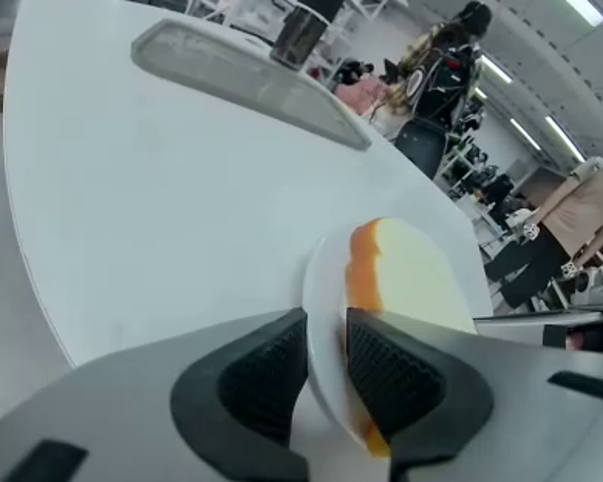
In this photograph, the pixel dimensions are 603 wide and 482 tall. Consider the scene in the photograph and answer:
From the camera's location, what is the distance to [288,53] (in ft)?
1.342

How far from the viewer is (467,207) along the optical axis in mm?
3019

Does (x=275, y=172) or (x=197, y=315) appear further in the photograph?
(x=275, y=172)

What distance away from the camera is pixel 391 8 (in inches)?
120.58

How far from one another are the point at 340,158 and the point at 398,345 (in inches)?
9.81

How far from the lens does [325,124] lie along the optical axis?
31.1cm

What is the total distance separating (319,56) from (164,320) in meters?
3.217

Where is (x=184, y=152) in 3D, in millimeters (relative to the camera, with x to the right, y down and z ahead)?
(-82, -58, 147)

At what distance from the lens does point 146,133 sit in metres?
0.136

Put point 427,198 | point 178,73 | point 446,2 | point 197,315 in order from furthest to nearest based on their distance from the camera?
point 446,2 > point 427,198 > point 178,73 > point 197,315

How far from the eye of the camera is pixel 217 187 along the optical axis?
0.146 meters

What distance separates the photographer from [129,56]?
0.554 feet

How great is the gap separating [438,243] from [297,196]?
0.213 meters

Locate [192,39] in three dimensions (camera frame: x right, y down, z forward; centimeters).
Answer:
(-18.4, -30.6, 27.0)

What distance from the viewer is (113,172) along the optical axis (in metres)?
0.109

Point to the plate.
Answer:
(323, 305)

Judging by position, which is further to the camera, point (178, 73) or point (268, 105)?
point (268, 105)

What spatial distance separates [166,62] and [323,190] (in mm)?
221

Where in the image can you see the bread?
(418, 277)
